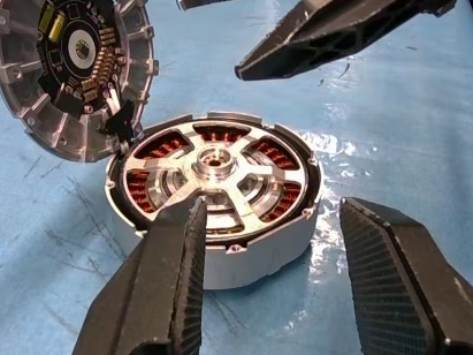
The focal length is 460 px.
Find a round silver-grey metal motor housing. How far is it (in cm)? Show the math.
Position in the image: (256, 172)
Edge pixels: (109, 201), (319, 201)
Size in the image = 319 - 109 = 210 px
Real size ~ 8.5 cm
Depth = focal length * real size / size in the image = 460 * 8.5 / 210 = 18.6 cm
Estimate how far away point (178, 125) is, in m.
0.23
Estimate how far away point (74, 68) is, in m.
0.19
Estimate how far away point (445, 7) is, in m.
0.16
